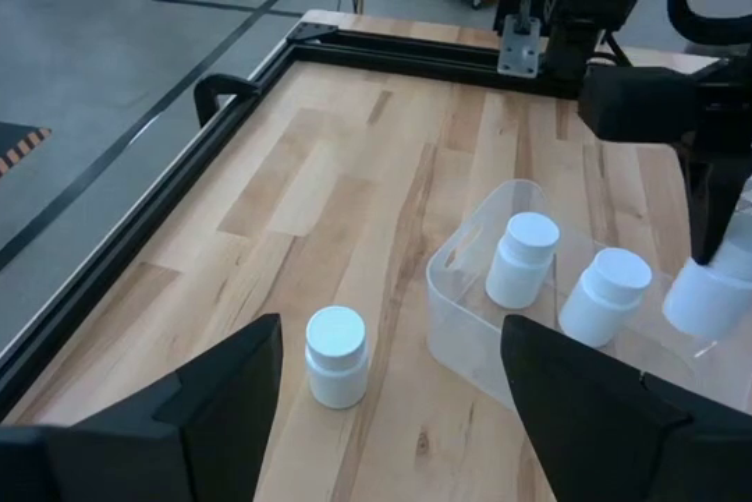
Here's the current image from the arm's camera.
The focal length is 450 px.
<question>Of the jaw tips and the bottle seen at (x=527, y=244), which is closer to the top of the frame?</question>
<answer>The bottle seen at (x=527, y=244).</answer>
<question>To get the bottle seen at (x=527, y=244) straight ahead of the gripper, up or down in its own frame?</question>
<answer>Down.</answer>
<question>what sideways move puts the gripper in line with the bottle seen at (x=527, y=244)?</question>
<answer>Right 113 mm.</answer>
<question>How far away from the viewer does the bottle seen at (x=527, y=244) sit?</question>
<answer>322 mm.</answer>
